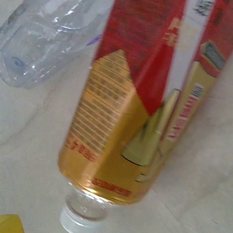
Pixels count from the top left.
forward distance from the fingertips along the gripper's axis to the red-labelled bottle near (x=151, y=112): 4.2 centimetres.
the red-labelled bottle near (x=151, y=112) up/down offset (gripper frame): Up by 3.1 centimetres.
